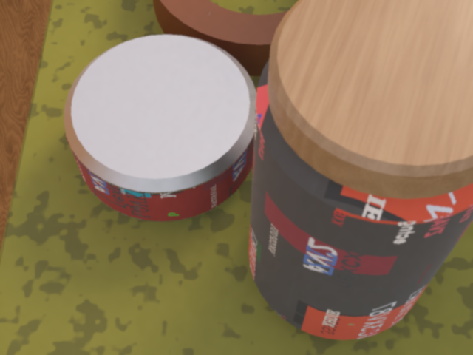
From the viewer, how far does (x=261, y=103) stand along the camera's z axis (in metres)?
0.188

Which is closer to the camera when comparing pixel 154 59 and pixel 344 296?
pixel 344 296

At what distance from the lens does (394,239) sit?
18.0 cm

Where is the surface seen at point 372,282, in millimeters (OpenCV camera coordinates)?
(43, 33, 208)

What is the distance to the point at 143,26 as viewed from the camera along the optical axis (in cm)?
35.3

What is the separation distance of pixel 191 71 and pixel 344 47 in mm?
129

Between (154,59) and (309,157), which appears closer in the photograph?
(309,157)

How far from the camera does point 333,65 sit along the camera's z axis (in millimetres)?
171

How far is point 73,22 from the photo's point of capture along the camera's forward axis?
35.4 centimetres

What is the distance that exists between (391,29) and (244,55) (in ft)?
0.498

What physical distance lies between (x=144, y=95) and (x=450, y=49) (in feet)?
0.486

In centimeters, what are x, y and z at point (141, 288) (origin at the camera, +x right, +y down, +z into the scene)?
(-4.0, 4.7, 27.8)

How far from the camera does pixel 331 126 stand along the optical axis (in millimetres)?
162

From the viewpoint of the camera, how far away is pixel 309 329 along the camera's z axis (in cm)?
25.9

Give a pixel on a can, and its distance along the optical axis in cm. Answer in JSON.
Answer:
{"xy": [162, 126], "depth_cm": 27.8}

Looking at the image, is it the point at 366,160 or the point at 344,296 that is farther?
the point at 344,296

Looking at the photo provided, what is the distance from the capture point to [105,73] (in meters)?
0.292

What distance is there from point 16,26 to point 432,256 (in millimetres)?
846
